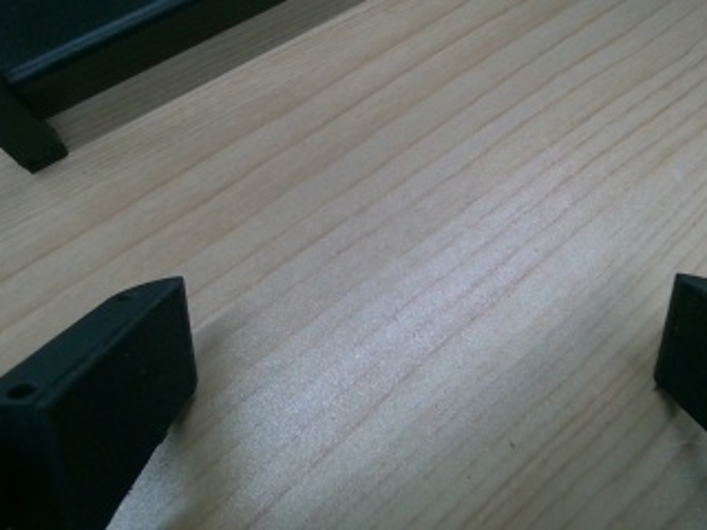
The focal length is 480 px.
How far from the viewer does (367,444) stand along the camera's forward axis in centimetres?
11.5

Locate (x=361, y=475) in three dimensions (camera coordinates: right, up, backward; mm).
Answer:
(2, -49, -112)

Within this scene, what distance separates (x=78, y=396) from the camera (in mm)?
62

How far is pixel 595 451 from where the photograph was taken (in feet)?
0.362

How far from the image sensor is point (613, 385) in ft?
0.383

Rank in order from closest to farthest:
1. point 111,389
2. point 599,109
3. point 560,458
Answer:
point 111,389, point 560,458, point 599,109

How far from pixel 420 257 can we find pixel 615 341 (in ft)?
0.183

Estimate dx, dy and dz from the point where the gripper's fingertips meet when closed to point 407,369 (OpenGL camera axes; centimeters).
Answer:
(0.0, -1.9, -1.0)

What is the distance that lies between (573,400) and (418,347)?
40 mm

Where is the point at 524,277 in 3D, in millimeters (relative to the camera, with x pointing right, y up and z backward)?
(48, -3, -132)

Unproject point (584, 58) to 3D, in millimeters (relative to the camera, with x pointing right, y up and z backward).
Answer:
(84, 76, -171)

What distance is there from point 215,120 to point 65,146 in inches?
1.92

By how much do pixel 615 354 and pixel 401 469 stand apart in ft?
0.204

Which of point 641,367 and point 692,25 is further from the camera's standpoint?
point 692,25

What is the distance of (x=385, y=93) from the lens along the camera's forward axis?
6.57 inches

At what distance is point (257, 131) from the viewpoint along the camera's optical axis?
16.1 cm

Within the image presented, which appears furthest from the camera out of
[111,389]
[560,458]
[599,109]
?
[599,109]

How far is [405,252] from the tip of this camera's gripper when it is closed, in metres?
0.026

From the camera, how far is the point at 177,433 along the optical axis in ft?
0.381

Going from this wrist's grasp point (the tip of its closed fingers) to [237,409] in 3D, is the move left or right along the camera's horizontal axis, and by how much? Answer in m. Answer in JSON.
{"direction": "left", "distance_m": 0.043}

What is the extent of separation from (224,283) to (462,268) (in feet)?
0.219

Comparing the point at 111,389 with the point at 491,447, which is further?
the point at 491,447

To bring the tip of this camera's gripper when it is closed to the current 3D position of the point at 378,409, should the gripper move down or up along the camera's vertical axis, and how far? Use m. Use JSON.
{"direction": "down", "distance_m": 0.028}

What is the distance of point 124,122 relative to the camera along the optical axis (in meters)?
0.166

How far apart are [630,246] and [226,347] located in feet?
0.383

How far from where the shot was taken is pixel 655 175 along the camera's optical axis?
14.5cm
